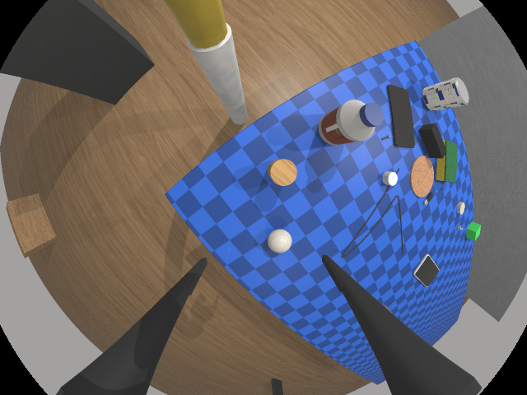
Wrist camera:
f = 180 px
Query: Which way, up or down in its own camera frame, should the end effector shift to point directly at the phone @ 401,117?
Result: Up
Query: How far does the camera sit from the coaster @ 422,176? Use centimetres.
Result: Roughly 32.3 cm
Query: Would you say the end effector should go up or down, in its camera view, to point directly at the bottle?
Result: Up
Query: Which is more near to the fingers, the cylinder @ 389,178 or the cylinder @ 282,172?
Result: The cylinder @ 282,172
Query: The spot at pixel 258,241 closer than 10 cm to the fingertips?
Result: No
